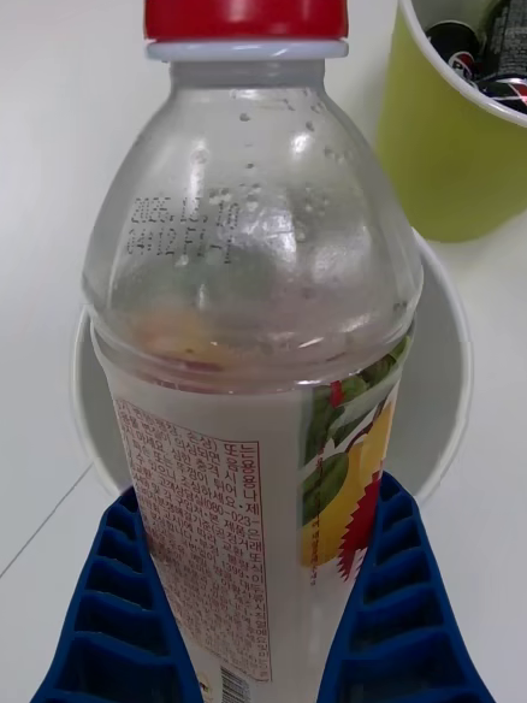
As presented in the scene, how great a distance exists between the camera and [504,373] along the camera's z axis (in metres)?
0.455

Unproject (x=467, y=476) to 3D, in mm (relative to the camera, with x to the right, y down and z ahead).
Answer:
(192, 117, 444)

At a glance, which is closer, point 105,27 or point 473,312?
point 473,312

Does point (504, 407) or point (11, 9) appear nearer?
point (504, 407)

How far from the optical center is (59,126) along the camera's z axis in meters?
0.516

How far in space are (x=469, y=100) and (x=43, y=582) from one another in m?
0.519

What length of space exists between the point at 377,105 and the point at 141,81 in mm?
258

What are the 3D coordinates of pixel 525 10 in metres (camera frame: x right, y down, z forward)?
(0.198, -0.258, 0.350)

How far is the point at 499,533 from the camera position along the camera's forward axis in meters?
0.435

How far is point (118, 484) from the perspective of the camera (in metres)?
0.232

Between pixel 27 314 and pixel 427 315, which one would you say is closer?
pixel 427 315

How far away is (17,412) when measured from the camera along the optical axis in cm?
47.5

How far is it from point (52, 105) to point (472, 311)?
50.4cm

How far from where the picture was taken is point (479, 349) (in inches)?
18.08

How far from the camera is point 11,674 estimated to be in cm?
43.6

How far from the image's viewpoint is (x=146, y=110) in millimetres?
508

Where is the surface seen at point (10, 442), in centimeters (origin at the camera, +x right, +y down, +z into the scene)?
(-25.3, 9.0, 47.1)

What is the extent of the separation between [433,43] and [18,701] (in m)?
0.669

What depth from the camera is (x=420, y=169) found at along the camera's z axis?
369 millimetres

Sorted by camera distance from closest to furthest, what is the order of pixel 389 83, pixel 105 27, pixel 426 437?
pixel 426 437, pixel 389 83, pixel 105 27

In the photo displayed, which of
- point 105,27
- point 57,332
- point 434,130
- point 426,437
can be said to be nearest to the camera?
point 426,437

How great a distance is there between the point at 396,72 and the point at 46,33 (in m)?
0.440
